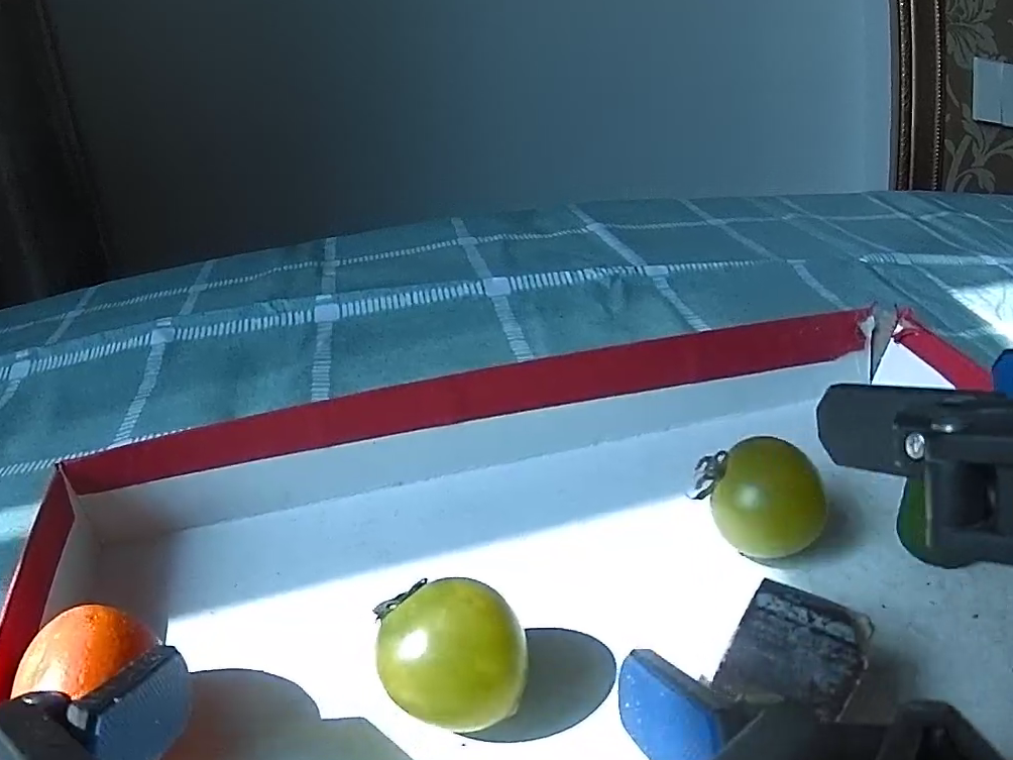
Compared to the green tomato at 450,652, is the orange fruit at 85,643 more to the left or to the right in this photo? left
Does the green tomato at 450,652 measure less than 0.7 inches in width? nope
